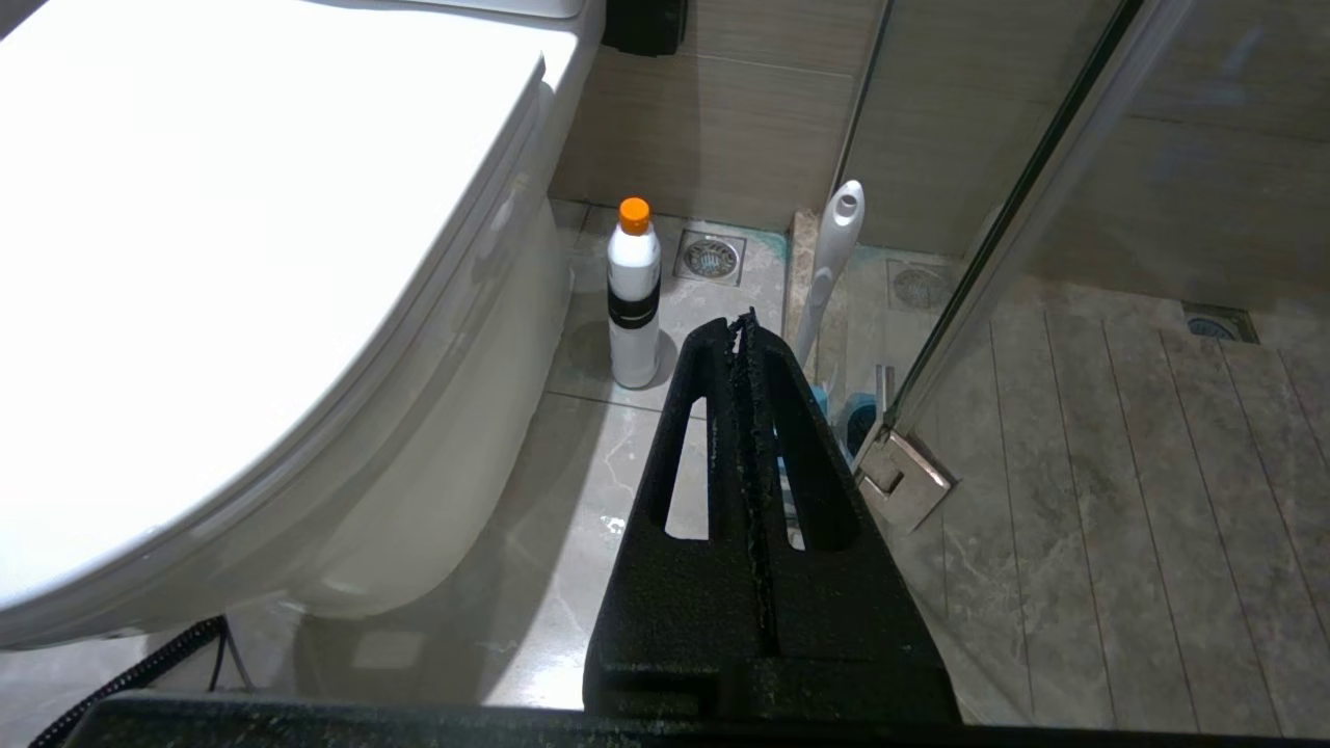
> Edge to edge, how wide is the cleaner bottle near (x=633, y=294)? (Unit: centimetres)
About 5.9 centimetres.
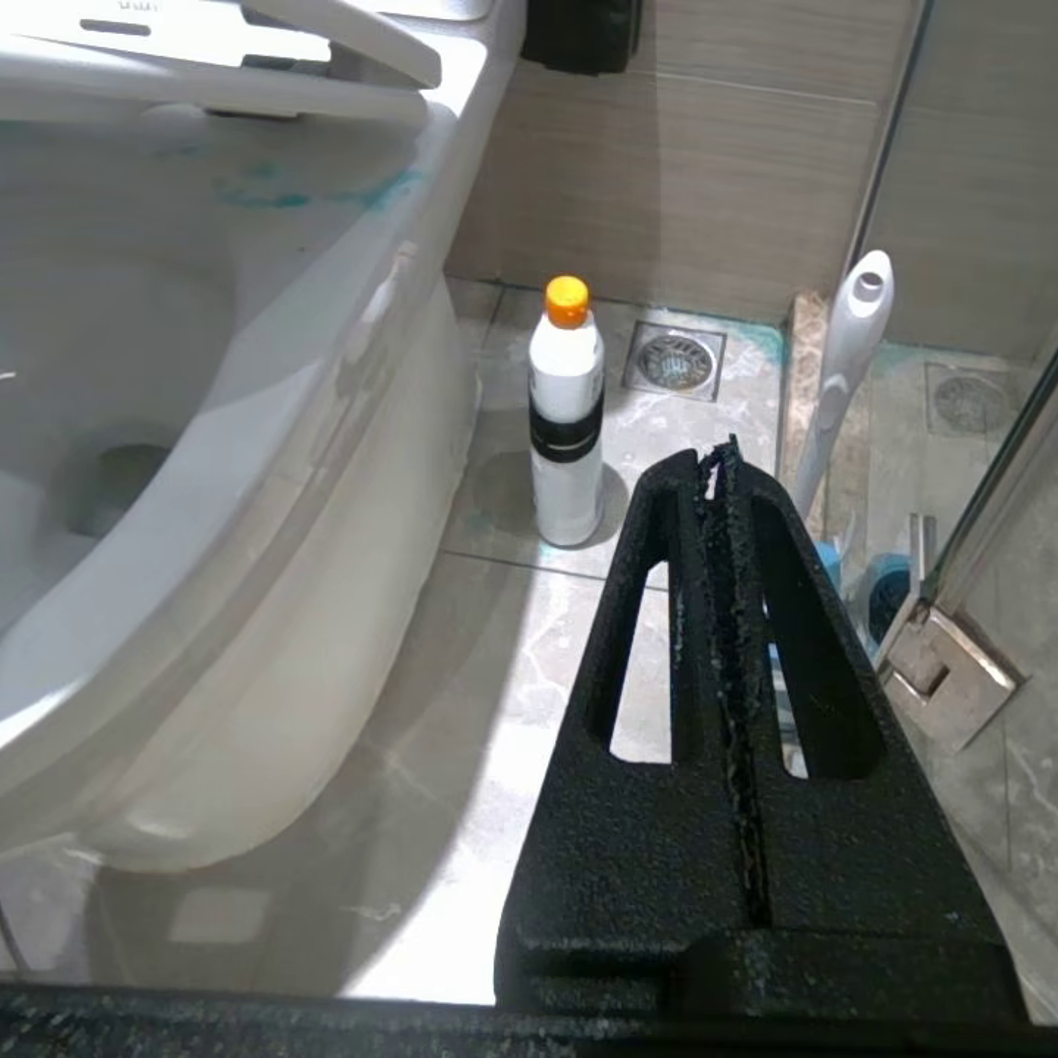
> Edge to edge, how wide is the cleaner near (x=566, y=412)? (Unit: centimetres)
About 5.9 centimetres.
